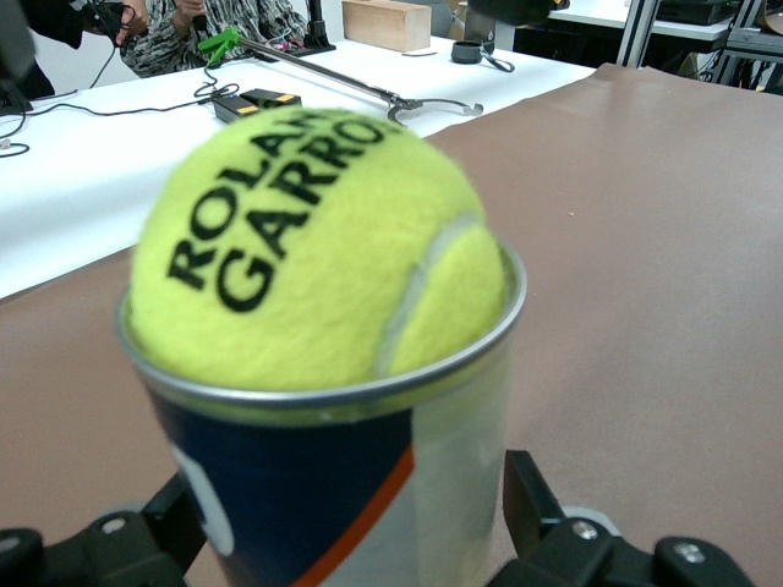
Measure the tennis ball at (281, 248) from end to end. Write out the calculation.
Real span ≈ 7.2 cm
Endpoints: (136, 248), (498, 248)
Apparent span = 498 − 136 = 362 px
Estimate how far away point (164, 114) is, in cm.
82.6
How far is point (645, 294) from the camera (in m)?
0.415
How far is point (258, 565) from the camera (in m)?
0.108
